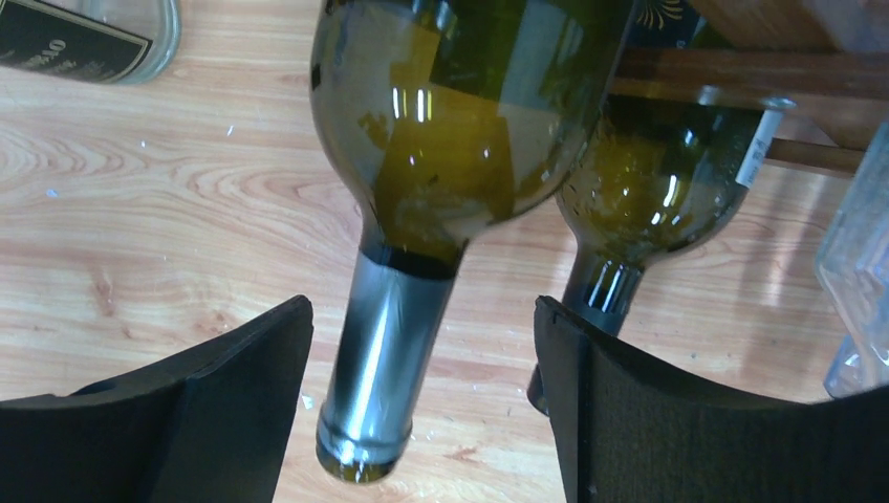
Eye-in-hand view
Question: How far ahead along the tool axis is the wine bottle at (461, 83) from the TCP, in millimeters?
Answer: 9 millimeters

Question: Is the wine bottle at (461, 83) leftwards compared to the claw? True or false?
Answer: false

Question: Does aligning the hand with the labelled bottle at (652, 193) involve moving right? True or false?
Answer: true

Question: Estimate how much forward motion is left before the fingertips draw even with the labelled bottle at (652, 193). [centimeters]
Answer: 4.0 centimeters

